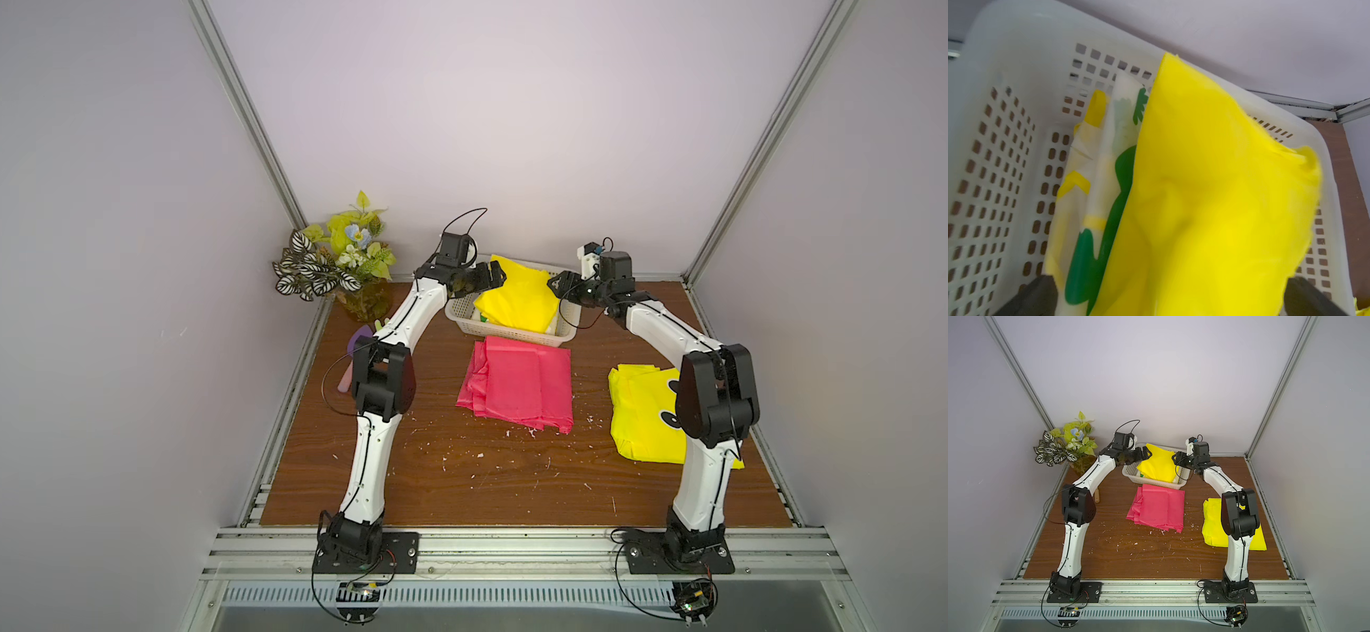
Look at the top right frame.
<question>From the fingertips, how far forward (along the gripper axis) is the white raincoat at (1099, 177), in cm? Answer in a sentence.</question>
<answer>Only counting the approach direction, the white raincoat at (1099, 177) is forward of the fingertip plane by 4.8 centimeters.</answer>
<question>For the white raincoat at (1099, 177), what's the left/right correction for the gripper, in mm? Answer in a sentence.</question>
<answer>Lining my fingers up with the white raincoat at (1099, 177) takes a sideways move of 42 millimeters left.</answer>
